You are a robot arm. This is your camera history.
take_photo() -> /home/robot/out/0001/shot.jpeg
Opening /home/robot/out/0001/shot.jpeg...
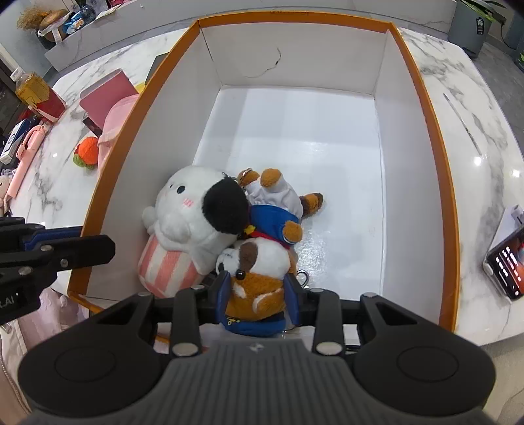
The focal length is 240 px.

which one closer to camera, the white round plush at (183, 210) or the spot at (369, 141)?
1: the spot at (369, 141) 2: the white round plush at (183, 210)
2
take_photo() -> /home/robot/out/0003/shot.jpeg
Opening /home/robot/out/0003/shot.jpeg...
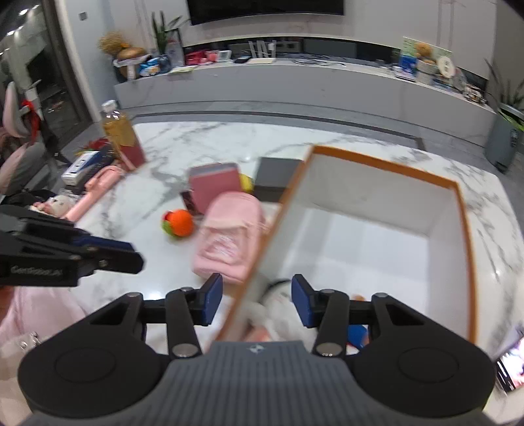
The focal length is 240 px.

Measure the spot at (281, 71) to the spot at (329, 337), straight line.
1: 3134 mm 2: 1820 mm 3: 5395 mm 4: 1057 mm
2
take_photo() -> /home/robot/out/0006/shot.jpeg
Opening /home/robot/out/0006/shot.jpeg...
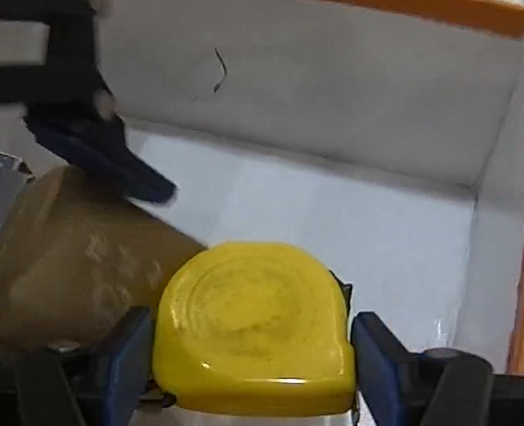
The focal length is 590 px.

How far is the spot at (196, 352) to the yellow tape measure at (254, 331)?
14 mm
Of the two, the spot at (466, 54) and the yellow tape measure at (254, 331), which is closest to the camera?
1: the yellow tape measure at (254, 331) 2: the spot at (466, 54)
1
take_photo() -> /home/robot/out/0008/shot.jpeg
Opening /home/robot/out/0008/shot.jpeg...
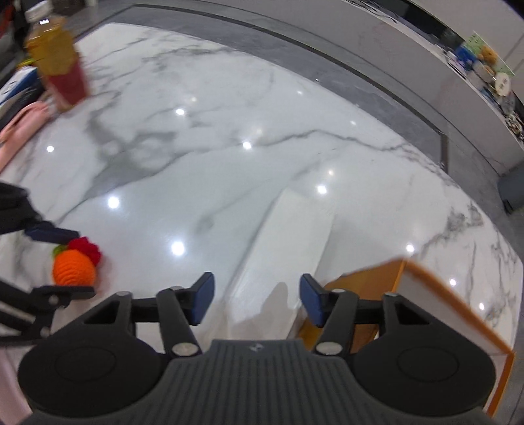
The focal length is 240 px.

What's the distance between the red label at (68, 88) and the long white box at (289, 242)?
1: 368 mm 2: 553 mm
1
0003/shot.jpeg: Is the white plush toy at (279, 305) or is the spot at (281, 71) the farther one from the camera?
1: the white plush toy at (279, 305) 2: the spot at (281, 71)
2
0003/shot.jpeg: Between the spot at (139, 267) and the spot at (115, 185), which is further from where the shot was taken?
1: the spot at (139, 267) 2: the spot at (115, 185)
2
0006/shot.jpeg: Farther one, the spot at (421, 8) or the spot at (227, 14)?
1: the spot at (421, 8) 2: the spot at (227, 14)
2
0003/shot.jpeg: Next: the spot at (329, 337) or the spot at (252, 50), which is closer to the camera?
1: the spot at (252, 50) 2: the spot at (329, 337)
2
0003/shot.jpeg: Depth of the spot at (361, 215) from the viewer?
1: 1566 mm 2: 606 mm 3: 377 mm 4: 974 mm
3
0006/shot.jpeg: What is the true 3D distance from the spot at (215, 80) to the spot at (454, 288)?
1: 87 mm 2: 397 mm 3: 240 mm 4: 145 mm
4
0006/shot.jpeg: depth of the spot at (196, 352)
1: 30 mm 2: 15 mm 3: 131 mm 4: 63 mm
3
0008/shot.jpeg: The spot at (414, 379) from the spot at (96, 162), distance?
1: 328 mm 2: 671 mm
1
